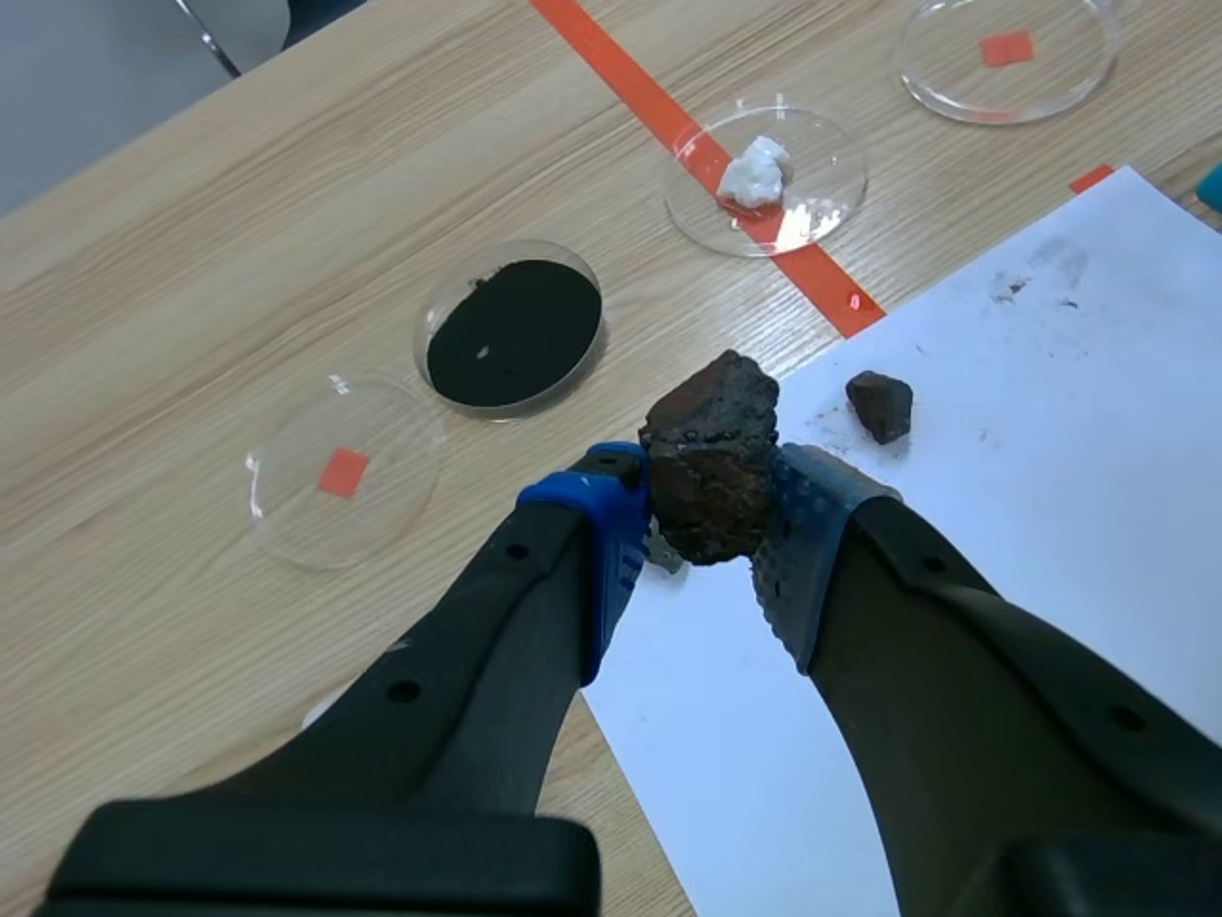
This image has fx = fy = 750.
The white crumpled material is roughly 25 mm across.
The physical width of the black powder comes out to 81 mm.
